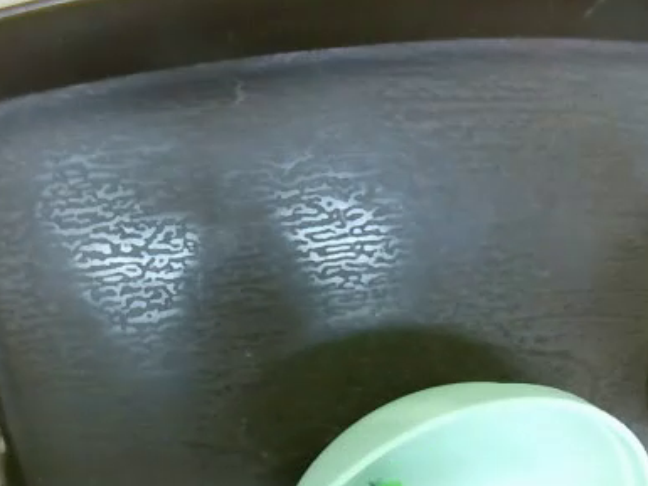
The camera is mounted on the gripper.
- Please report the distance between the lens and point 61,278. (in cm) Digits only.
= 15.0
- I'd like the distance from the camera to point 15,303. (in cm) Digits only.
= 14.7
- depth of point 613,367
(in cm) Digits only.
= 20.7
- What depth would a depth sensor at the camera report for point 618,345 in cm? Digits only.
= 20.7
- In terms of depth, which comes first from the camera: point 598,377 or point 226,387?
= point 226,387
- Along the viewing direction, how far away is point 549,461 in cm? Digits only.
= 15.6
- What is the true 3D distance from point 618,345 to point 613,367 in cm? Digits only.
= 0.8
